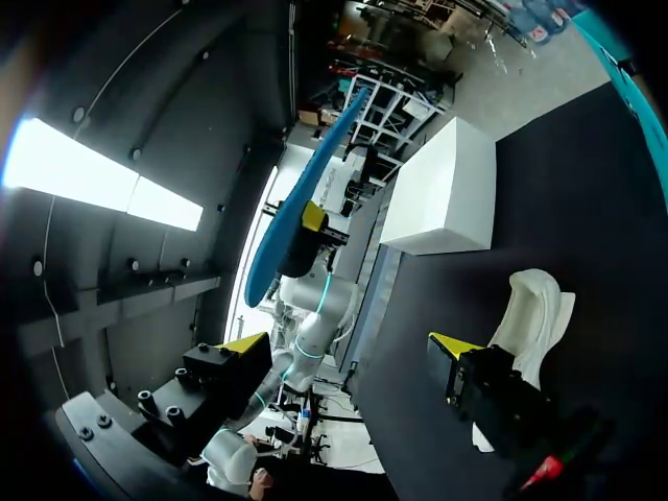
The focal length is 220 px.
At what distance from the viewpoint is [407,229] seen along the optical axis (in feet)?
1.803

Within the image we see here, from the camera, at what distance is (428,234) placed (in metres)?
0.458

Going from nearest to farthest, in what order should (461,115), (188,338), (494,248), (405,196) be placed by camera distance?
1. (494,248)
2. (405,196)
3. (461,115)
4. (188,338)

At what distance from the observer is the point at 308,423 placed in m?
1.505

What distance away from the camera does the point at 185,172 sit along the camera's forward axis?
2.468 metres

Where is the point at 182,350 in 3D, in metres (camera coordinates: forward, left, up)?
(3.537, 3.770, -2.102)

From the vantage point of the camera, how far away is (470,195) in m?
0.398

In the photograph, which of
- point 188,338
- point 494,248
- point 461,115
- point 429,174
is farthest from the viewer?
point 188,338

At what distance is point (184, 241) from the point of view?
3.050 m

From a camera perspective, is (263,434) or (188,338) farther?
(188,338)

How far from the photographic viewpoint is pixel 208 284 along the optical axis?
3748mm

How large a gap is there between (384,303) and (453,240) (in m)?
0.523

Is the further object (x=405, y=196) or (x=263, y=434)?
(x=263, y=434)

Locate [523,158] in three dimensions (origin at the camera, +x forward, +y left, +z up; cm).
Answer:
(33.7, -38.8, 22.1)

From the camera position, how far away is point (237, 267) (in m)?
4.453

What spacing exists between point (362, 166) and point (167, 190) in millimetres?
2860

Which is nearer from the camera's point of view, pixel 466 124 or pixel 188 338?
pixel 466 124

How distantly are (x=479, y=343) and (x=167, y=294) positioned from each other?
3.476m

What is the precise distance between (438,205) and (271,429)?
12.898 feet

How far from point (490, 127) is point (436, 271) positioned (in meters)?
1.863

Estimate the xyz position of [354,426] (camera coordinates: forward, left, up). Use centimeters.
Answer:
(259.7, -7.3, -256.6)

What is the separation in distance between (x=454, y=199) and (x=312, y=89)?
3434 millimetres

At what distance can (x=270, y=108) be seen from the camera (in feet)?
11.651
